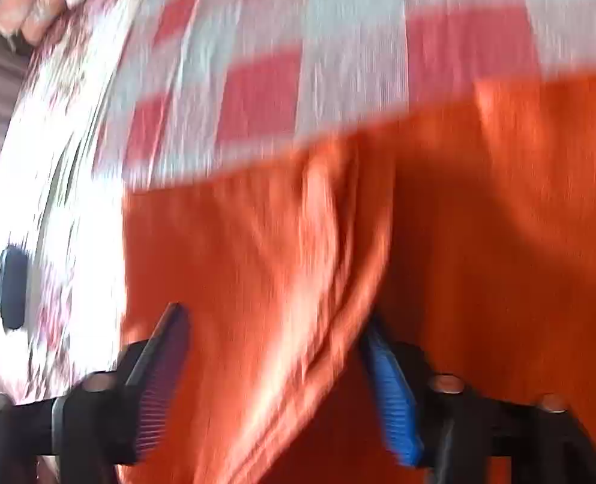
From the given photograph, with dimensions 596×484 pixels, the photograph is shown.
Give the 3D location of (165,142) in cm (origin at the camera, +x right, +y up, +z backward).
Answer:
(-9.1, 6.9, -24.0)

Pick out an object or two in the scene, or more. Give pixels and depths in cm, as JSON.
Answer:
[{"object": "pants", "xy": [540, 243], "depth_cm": 9.4}]

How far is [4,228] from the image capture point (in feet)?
3.666

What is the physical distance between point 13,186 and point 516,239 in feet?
5.012

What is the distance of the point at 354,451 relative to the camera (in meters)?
0.134

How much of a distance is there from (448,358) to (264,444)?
0.065 m

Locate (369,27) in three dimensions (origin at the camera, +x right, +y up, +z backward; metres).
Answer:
(0.036, 0.102, -0.155)

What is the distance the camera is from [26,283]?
2.657 ft

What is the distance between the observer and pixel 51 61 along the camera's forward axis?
1.037m

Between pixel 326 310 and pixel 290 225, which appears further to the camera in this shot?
pixel 290 225

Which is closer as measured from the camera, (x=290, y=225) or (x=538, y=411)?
(x=538, y=411)

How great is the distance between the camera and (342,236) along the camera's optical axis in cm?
12.6

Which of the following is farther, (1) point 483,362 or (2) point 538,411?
(1) point 483,362

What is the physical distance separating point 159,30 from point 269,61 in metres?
0.164

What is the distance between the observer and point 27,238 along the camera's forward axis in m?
0.842

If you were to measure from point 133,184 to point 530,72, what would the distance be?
0.261m

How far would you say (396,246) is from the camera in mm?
124

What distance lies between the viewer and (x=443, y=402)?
0.074 m
